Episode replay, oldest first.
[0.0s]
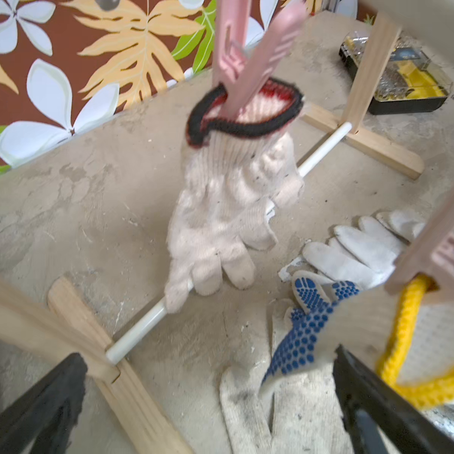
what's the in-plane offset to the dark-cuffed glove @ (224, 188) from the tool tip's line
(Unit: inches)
right 0.3, then up 1.4
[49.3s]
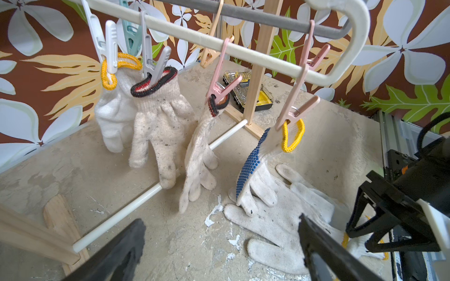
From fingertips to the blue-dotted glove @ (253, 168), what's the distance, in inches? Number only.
5.5
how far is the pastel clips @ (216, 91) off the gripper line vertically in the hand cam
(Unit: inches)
up 1.8
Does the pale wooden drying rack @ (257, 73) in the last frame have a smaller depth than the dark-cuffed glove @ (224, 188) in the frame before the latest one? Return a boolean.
false
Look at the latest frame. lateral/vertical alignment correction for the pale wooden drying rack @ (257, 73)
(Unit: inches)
right 2.9, then up 2.0
